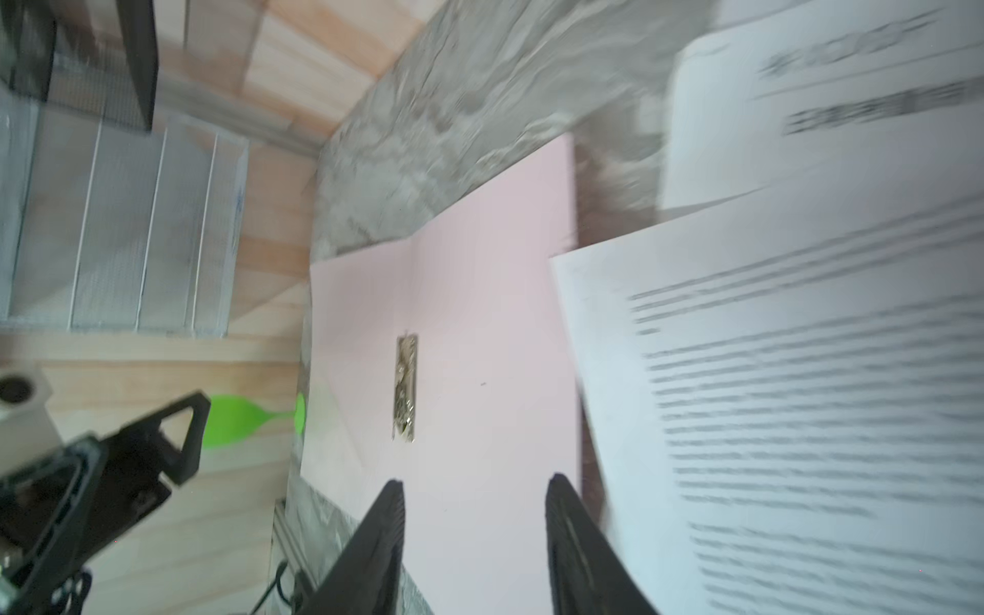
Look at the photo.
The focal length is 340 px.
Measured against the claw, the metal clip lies left.
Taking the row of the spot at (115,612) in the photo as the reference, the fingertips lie above it.
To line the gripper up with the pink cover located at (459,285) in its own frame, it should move 5 millimeters to the left and 38 millimeters down.
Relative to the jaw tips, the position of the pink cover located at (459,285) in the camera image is higher.
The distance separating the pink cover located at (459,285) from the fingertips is 221 millimeters.
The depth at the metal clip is 355 millimeters.
